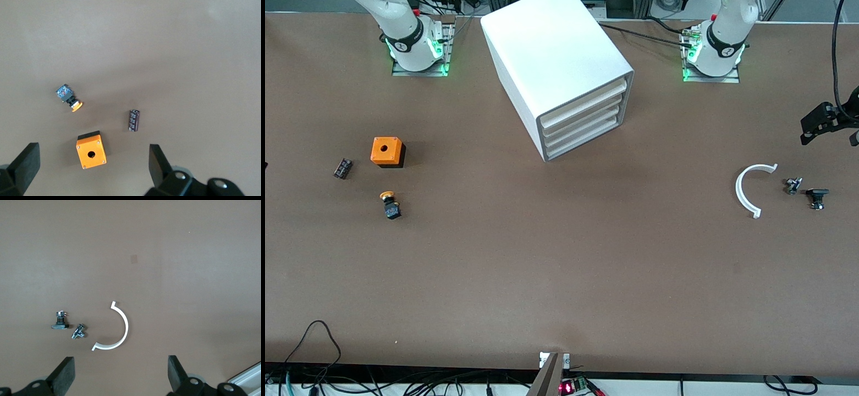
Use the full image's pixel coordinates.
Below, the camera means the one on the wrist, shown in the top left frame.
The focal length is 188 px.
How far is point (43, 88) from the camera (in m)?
0.565
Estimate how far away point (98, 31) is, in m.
0.552
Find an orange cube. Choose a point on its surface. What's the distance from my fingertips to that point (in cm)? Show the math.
Where the fingertips would meet: at (96, 148), depth ≈ 16.4 cm
Orange cube: at (91, 150), depth ≈ 54.2 cm
Forward = object depth - fingertip depth = 54.2 - 16.4 = 37.8 cm
Right of the fingertips ≈ -3.8 cm
Down from the fingertips ≈ 14.2 cm
Straight-line distance = √(forward² + right² + down²) = √(37.8² + (-3.8)² + 14.2²) = 40.6 cm
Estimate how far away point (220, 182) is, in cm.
9.6
